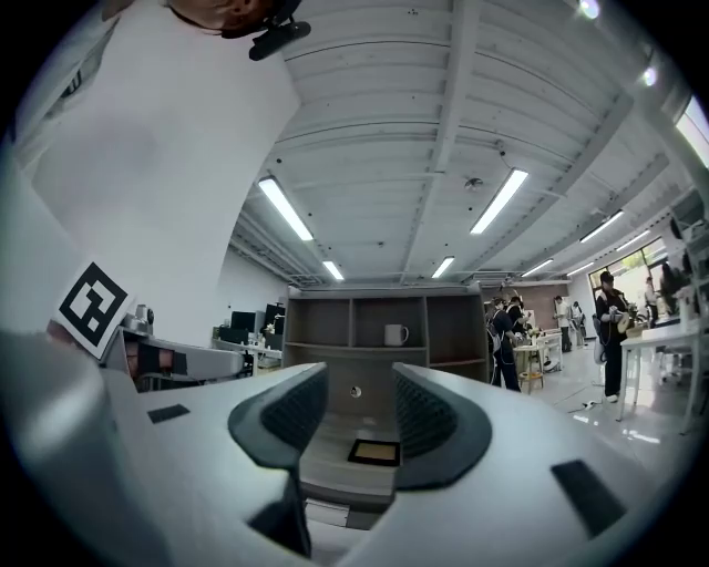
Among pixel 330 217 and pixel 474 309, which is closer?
pixel 474 309

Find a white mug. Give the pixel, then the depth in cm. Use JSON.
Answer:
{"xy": [396, 333], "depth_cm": 66.8}

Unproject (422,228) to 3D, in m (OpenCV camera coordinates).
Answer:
(1.072, -0.861, 2.546)

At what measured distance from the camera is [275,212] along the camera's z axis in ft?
8.227

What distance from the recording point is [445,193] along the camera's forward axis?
2025 millimetres

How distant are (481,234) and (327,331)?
3.591 m

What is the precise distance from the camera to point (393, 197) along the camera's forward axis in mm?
2224

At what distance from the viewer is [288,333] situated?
734mm

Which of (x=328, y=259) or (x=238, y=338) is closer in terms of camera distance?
(x=238, y=338)

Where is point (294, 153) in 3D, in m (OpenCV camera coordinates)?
(-0.700, -1.432, 1.528)

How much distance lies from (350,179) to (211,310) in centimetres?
207.0

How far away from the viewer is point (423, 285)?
438.6 centimetres

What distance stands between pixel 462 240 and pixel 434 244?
1.992 feet

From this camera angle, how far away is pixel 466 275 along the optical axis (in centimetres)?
414.3

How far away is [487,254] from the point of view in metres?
3.448

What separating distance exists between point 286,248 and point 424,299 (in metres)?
3.579

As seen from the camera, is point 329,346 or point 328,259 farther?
point 328,259

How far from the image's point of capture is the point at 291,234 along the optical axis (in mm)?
3176
